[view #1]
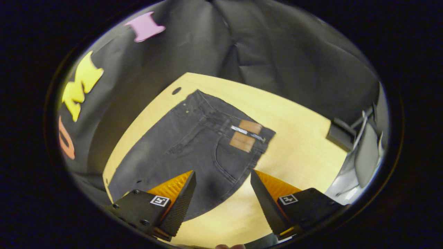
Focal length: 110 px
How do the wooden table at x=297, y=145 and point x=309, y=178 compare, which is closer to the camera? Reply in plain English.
Closer: point x=309, y=178

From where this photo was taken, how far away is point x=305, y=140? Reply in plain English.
That's 14.0 cm.

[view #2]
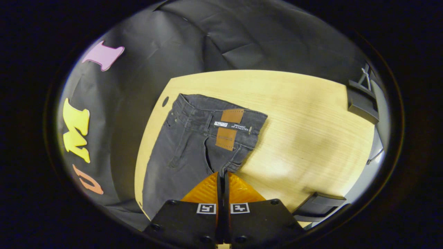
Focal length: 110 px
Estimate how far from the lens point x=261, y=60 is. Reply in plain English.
Close to 63.3 cm.

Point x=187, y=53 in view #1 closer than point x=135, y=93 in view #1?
No.

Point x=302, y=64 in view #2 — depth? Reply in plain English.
About 49.9 cm.

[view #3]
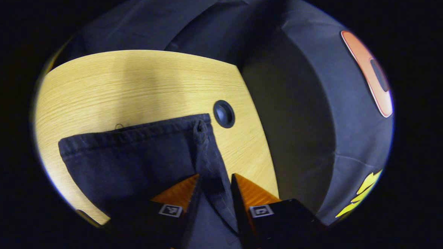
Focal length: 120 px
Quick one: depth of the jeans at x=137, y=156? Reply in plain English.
Estimated at 10.9 cm.

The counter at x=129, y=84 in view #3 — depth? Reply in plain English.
The camera is 13.1 cm from the counter at x=129, y=84 in view #3.

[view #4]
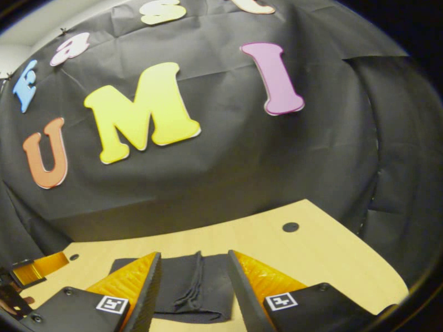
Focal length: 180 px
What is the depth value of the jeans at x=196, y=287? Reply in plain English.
Roughly 28.7 cm from the viewpoint.

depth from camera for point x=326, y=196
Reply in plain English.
I'd say 64.6 cm.

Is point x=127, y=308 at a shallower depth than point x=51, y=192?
Yes.

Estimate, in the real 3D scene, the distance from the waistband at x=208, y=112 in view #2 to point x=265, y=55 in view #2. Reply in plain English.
Roughly 74.2 cm in a straight line.

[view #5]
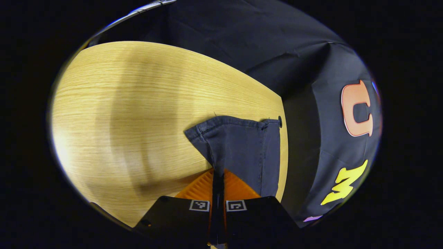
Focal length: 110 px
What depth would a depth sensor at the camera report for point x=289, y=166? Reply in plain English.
I'd estimate 50.0 cm.

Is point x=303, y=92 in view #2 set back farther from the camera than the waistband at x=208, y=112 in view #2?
No.

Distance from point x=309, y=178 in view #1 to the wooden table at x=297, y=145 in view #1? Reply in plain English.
I get 6.3 cm.

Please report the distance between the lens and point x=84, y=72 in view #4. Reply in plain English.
Around 44.6 cm.

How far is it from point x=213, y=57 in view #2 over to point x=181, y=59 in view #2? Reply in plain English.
~24.1 cm

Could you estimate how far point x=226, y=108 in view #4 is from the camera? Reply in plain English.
That's 51.5 cm.

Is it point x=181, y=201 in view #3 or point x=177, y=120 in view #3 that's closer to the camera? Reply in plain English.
It's point x=181, y=201 in view #3.

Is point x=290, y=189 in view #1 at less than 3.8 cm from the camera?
No.

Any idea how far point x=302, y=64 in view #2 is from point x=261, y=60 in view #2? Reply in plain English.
Just about 31.5 cm.

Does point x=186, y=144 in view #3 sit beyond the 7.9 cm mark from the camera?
Yes.

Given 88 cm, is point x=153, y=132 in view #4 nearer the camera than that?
Yes.

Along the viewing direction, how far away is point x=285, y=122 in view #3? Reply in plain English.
Roughly 27.3 cm from the viewpoint.

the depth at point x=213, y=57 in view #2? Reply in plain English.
I'd say 61.3 cm.

